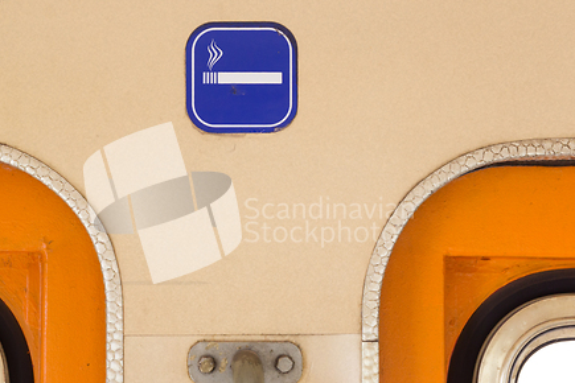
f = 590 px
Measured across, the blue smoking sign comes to 0.100 m.
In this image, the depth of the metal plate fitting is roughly 0.543 m.
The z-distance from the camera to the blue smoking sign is 0.545 m.
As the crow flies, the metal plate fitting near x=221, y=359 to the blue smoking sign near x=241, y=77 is 0.260 m.
